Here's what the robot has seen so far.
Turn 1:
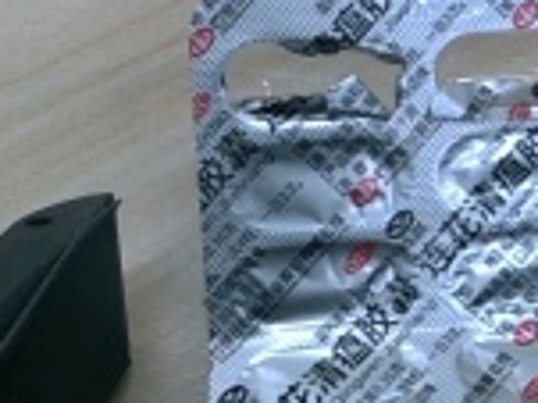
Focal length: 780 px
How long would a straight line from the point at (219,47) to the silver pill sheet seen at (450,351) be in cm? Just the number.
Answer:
4.8
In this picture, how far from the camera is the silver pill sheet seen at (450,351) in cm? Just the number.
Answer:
9.6
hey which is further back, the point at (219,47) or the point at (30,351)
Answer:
point at (219,47)
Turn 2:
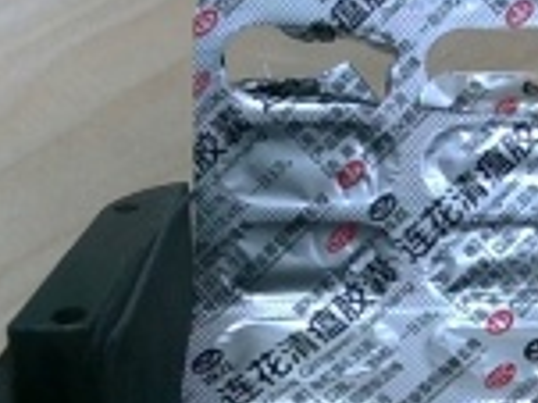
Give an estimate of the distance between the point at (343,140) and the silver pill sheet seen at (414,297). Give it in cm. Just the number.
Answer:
1.9
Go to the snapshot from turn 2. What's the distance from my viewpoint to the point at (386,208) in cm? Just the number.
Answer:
8.5
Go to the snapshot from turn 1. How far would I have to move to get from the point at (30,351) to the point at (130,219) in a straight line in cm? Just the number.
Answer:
4.4
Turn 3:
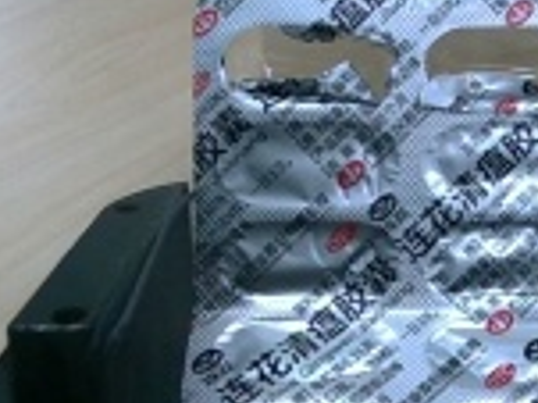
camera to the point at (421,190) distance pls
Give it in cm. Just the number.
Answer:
8.6
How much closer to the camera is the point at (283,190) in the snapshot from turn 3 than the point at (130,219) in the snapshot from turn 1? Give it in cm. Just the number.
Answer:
2.7
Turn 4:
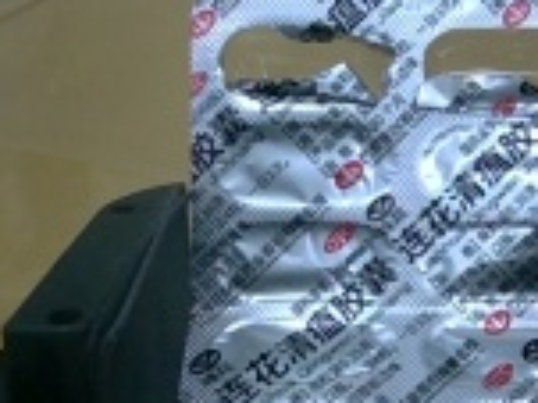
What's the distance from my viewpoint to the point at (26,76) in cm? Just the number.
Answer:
13.2
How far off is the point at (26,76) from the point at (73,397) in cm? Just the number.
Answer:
7.6
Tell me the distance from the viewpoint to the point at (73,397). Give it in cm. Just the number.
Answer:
7.0
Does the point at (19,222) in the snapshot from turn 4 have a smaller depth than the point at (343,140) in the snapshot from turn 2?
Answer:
No
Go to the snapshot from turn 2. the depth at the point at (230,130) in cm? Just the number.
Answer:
8.7
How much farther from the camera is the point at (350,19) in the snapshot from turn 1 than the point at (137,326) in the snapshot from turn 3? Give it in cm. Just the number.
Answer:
2.5
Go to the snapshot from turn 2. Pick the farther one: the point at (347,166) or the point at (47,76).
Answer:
point at (47,76)
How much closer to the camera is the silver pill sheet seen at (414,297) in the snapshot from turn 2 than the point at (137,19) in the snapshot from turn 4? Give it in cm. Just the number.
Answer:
5.6
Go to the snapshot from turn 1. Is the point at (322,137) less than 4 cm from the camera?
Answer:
No
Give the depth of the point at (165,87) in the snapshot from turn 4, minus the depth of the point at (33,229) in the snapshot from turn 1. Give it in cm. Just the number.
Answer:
7.5
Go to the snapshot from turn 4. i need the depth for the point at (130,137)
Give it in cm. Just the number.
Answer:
16.2
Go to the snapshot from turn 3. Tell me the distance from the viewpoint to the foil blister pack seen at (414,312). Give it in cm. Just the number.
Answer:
8.4
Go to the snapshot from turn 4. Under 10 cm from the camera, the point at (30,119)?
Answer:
No
